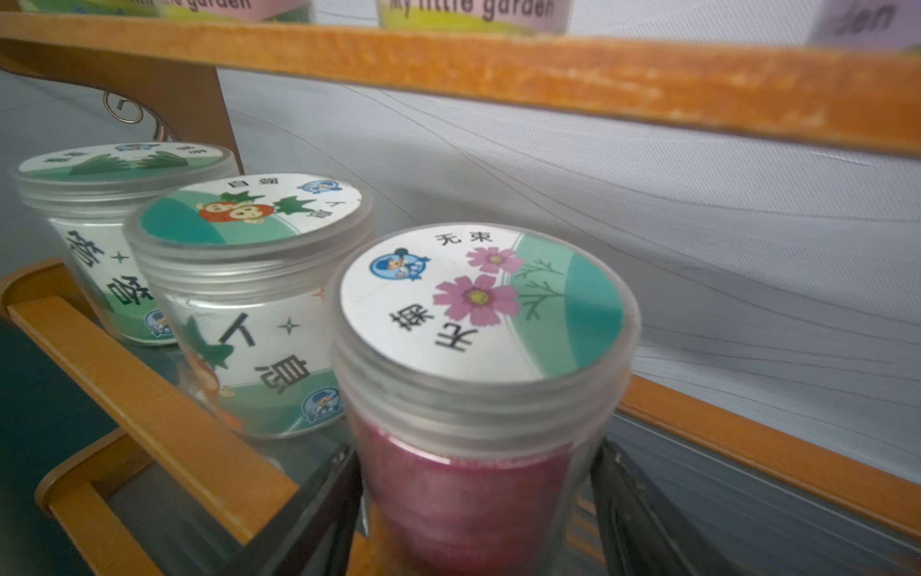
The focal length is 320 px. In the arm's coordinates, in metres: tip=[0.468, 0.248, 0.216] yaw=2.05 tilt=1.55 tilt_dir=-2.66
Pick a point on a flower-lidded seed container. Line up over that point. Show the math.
Flower-lidded seed container: pixel (478, 308)
Where the gripper would land: (474, 464)
Error right in the picture ~ -0.003 m
Error up in the picture ~ 0.008 m
Picture right, in the arm's axes = (cos(yaw), sin(yaw)) = (cos(2.05), sin(2.05)) = (-0.461, 0.887)
Picture up, in the arm's axes = (-sin(yaw), cos(yaw)) = (-0.887, -0.461)
Move = error right * picture right + error up * picture up = -0.003 * (-0.461, 0.887) + 0.008 * (-0.887, -0.461) = (-0.006, -0.006) m
Goal = tip + move = (0.468, 0.248) + (-0.006, -0.006) = (0.462, 0.242) m
Length of the move = sqrt((-0.006)**2 + (-0.006)**2) = 0.008 m
Lined up to begin with (within 0.02 m)? 0.008 < 0.02, so yes
